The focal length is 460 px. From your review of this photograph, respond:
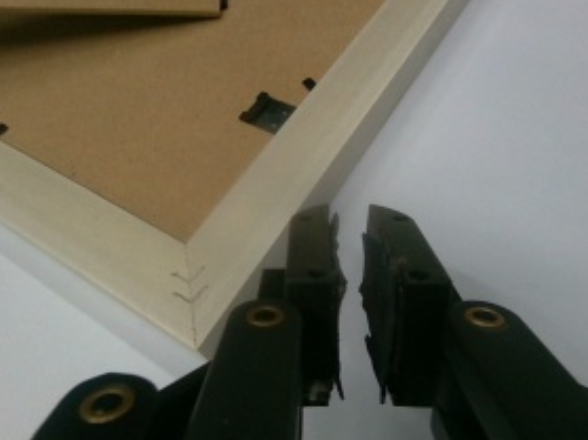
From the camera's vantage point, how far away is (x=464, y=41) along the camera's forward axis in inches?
7.55

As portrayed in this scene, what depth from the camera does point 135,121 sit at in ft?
0.552

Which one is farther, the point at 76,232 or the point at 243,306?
the point at 76,232

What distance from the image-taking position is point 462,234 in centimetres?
14.3

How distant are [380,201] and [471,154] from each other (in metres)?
0.037

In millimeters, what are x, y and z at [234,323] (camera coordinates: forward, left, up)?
(70, 9, -16)

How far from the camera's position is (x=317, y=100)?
0.514 ft

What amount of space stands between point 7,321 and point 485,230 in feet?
0.511

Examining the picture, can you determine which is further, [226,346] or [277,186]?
[277,186]

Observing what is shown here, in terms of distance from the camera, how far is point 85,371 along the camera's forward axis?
13.6cm

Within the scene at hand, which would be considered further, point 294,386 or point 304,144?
point 304,144

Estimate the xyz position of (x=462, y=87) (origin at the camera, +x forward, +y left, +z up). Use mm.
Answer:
(177, -66, 52)

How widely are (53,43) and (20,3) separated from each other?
2.3 cm

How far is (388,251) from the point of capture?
0.084 m

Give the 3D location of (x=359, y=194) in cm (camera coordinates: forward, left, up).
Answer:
(15.6, -2.2, 0.9)

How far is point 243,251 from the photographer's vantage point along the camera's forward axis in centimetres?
11.5

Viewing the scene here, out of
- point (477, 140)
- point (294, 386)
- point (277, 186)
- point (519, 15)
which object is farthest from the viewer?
point (519, 15)

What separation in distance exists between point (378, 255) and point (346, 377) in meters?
0.050

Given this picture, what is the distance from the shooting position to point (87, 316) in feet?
0.476

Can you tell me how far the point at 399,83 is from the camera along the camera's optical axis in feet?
0.548

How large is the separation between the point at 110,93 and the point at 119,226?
6.7 centimetres

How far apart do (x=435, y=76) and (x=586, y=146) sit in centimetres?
6.1

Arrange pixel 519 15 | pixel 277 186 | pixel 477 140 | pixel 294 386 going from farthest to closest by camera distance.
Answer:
pixel 519 15, pixel 477 140, pixel 277 186, pixel 294 386
